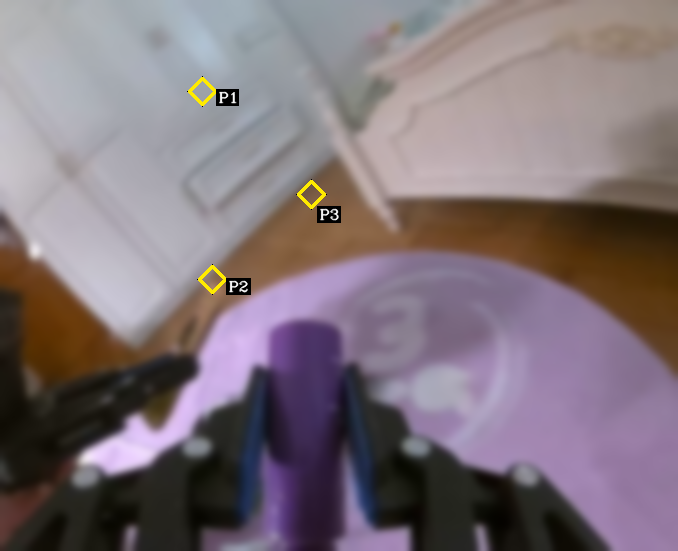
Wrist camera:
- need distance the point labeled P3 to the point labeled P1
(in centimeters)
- That's roughly 94.3 cm.
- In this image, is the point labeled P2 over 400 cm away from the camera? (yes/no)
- No.
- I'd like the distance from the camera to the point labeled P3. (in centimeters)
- It's 219.2 cm away.
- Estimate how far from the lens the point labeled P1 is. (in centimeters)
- I'd say 189.8 cm.
